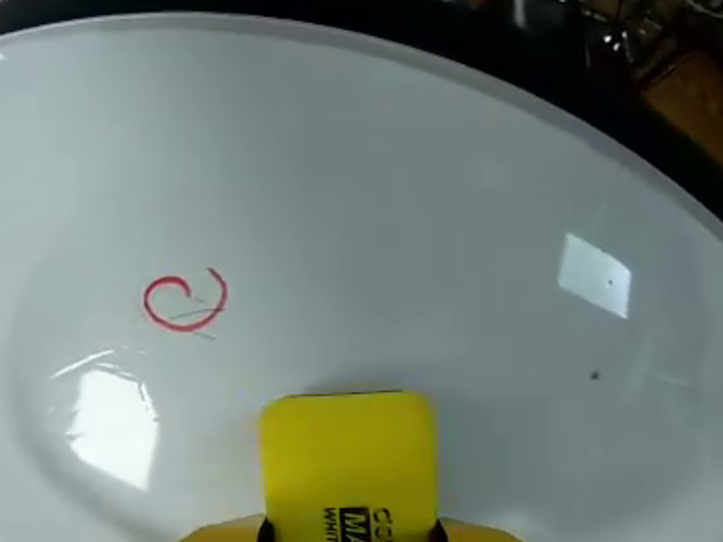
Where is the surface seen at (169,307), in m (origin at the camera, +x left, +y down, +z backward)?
(0.072, 0.012, -0.139)

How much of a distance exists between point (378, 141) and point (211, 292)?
91 mm

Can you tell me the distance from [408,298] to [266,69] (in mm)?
127

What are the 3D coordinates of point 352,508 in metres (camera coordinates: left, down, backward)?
(0.003, 0.066, -0.098)

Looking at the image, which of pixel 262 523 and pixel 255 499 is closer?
pixel 262 523

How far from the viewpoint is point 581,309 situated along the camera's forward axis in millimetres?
152

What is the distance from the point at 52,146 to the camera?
15.6 cm

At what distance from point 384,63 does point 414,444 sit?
0.168 m

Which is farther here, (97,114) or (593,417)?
(97,114)

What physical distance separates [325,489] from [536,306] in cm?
10.7

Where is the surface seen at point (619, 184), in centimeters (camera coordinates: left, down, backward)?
(-13.1, -5.1, -17.2)

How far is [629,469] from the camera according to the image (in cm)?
13.5

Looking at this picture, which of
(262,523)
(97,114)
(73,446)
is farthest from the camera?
(97,114)

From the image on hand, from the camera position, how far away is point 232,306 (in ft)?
0.462

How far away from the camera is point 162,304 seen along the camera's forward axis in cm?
13.9

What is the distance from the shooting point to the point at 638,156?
18.0 centimetres

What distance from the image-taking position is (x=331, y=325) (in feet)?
0.465

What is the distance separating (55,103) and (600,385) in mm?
311

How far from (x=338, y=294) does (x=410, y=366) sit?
0.121ft

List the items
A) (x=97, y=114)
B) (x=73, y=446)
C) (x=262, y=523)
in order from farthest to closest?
1. (x=97, y=114)
2. (x=73, y=446)
3. (x=262, y=523)

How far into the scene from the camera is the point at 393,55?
179 mm

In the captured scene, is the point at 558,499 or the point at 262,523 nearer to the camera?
the point at 262,523

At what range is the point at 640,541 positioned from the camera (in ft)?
0.411
